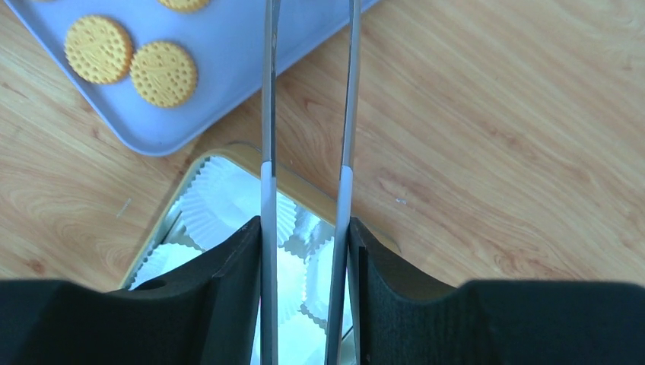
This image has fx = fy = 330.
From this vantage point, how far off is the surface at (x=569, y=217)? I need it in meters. 0.273 m
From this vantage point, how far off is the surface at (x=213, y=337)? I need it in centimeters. 6.9 cm
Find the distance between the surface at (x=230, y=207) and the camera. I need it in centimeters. 26.7 cm
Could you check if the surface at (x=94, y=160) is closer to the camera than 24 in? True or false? True
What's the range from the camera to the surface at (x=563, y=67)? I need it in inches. 9.7 in
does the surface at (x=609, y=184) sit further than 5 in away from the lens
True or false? True
